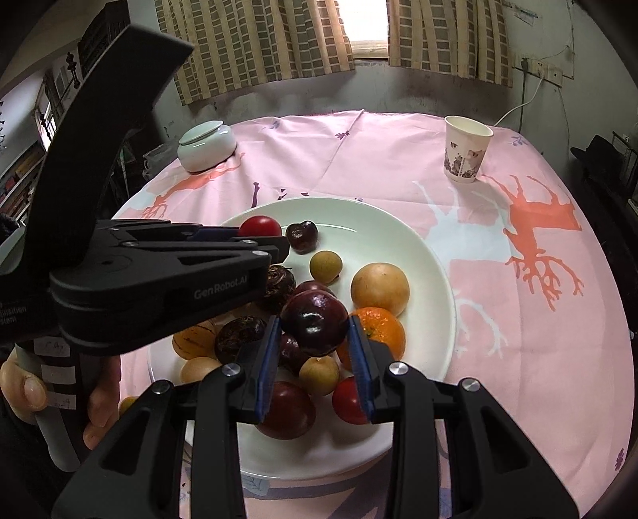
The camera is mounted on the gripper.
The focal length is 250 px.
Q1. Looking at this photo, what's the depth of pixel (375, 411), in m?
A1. 0.06m

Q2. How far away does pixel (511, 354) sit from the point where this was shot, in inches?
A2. 5in

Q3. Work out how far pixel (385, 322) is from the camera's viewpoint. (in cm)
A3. 14cm

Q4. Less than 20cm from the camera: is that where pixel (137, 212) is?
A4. no

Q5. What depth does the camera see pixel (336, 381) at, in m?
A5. 0.14m

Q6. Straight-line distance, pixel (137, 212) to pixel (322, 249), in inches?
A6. 17in

